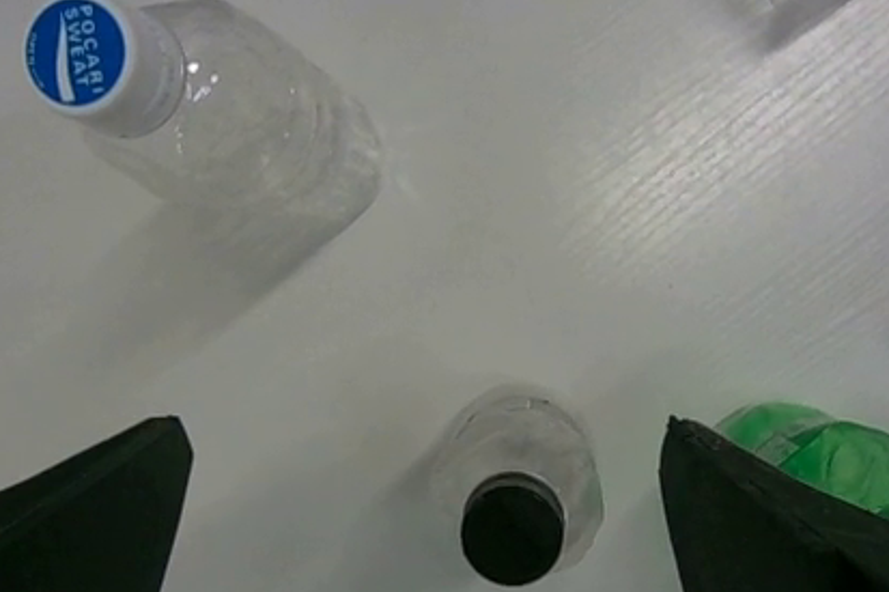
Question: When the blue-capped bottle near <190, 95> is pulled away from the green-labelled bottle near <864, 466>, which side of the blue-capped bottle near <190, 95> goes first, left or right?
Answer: Left

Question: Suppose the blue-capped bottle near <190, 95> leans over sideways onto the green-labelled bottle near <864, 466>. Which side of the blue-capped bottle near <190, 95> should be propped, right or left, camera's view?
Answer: Right

